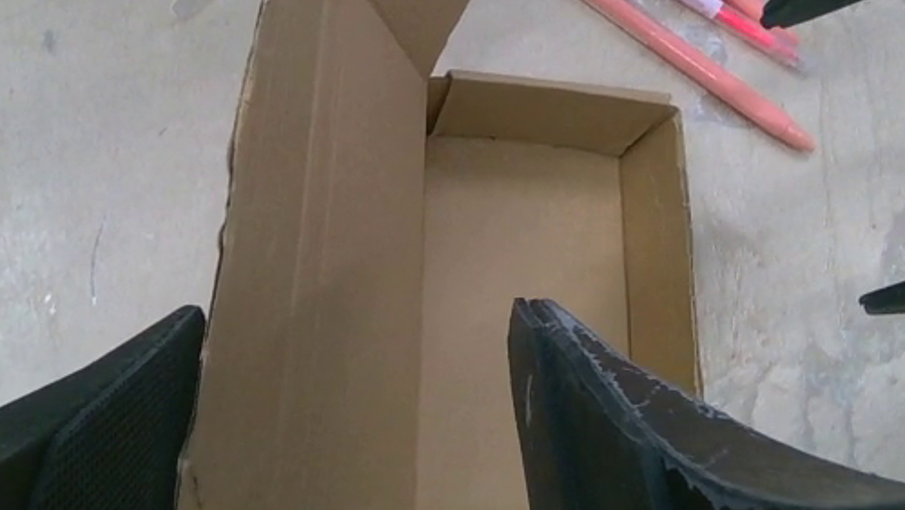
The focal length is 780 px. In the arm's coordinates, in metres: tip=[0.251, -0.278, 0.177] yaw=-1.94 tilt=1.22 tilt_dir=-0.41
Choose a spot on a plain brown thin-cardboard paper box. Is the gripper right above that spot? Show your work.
Plain brown thin-cardboard paper box: at (352, 378)
Where the gripper would land: (351, 357)
Gap right in the image ≈ 0.001 m
Gap up in the image ≈ -0.004 m
Image right, in the arm's axes = (cos(yaw), sin(yaw)) = (cos(-1.94), sin(-1.94)) = (-0.361, -0.933)
Image up, in the arm's axes = (-sin(yaw), cos(yaw)) = (0.933, -0.361)
Move = gap right × image right + gap up × image up = 0.001 × (-0.361, -0.933) + (-0.004) × (0.933, -0.361) = (-0.004, 0.001) m
Target = tip + move = (0.251, -0.278) + (-0.004, 0.001) = (0.247, -0.277) m
Length of the move = √((-0.004)² + 0.001²) = 0.004 m
Lined up (within 0.02 m)? 0.004 < 0.02, so yes
